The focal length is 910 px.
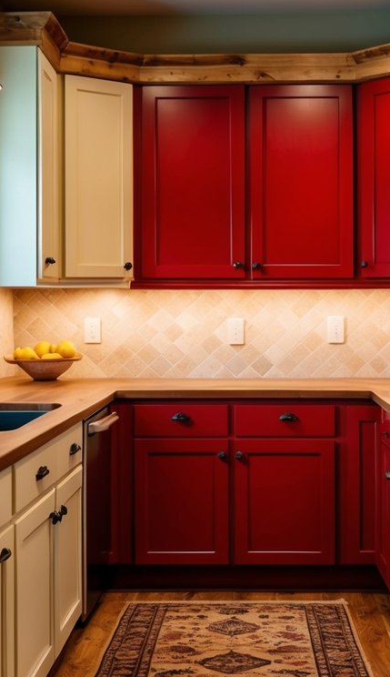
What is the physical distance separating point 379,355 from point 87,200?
1589mm

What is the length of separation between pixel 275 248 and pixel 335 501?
1.18m

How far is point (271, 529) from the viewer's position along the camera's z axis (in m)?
3.99

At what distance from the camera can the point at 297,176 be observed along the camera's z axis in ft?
13.7

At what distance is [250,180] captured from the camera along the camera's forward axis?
13.8ft

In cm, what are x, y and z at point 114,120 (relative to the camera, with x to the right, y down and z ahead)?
(-38, -101, 417)

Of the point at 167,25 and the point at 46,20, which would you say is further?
the point at 167,25

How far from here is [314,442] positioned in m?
3.93

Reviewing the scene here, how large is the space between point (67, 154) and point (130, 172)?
31cm

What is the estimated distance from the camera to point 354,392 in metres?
3.88

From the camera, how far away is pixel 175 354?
4.48 m

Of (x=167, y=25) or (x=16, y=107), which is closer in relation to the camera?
(x=16, y=107)

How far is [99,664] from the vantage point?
10.7ft

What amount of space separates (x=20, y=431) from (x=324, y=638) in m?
1.53

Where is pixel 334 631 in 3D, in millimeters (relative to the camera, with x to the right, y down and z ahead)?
(536, 1118, 3549)

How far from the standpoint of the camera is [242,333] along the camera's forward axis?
445cm

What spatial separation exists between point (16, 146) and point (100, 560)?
174cm

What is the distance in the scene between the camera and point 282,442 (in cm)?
395

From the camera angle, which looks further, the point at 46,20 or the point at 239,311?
the point at 239,311

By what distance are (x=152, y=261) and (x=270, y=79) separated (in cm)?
102

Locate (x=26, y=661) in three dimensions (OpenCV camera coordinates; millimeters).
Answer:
(-465, 890, 2599)
